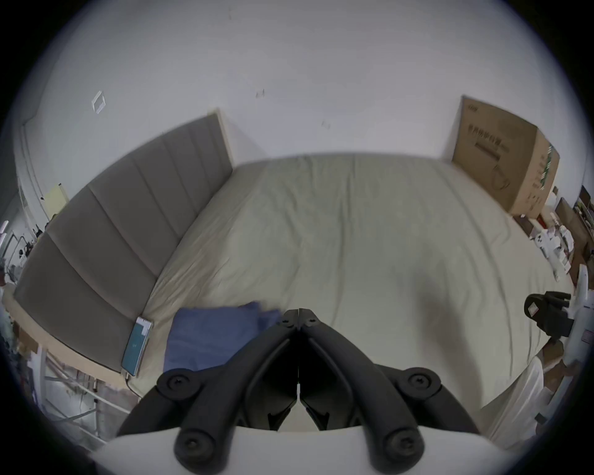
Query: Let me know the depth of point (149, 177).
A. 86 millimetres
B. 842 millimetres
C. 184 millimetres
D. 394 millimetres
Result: D. 394 millimetres
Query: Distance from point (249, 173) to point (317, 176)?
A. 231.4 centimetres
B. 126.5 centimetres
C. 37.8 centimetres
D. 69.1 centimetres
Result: C. 37.8 centimetres
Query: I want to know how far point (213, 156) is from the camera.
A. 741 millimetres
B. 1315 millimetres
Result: A. 741 millimetres
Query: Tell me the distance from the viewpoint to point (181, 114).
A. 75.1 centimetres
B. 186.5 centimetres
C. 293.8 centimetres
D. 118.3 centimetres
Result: A. 75.1 centimetres
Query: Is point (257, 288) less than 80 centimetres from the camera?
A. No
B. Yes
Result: B. Yes
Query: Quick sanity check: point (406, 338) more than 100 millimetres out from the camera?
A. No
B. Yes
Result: B. Yes
